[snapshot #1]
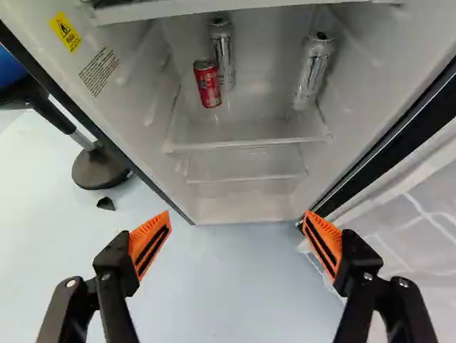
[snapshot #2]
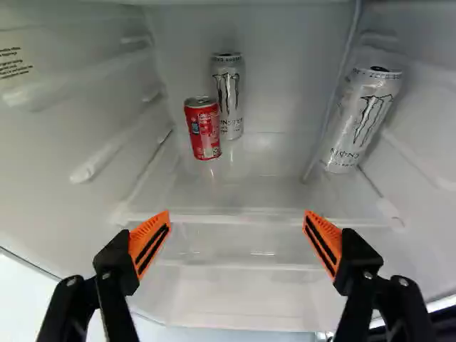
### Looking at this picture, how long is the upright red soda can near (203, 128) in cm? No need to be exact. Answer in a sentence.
That's around 11 centimetres.

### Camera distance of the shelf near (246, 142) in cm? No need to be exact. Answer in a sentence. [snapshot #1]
It's 40 centimetres away.

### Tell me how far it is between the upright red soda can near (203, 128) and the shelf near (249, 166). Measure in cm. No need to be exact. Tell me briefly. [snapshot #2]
Approximately 24 centimetres.

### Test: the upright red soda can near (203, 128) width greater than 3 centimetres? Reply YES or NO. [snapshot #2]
YES

